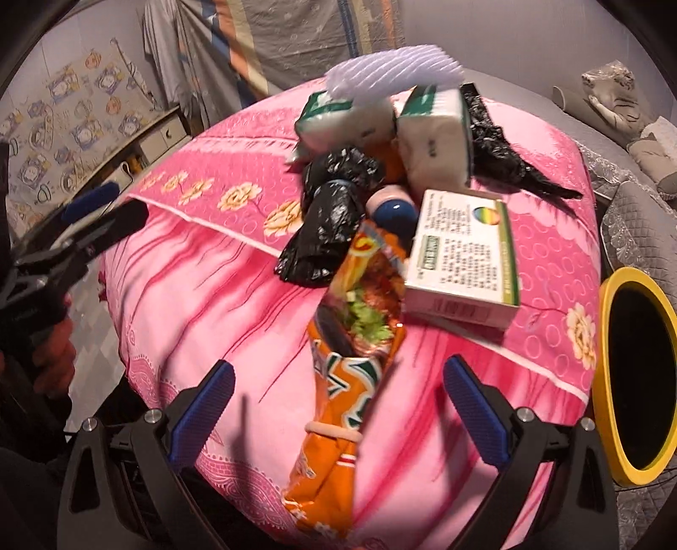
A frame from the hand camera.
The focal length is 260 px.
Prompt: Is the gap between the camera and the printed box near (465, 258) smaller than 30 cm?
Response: Yes.

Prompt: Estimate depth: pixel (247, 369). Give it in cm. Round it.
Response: 14 cm.

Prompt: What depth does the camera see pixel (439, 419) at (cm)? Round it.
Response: 11 cm.

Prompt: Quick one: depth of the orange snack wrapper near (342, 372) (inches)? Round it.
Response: 4 in.

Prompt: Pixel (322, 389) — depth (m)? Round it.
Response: 0.10 m.

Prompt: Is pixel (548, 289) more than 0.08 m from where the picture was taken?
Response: Yes.

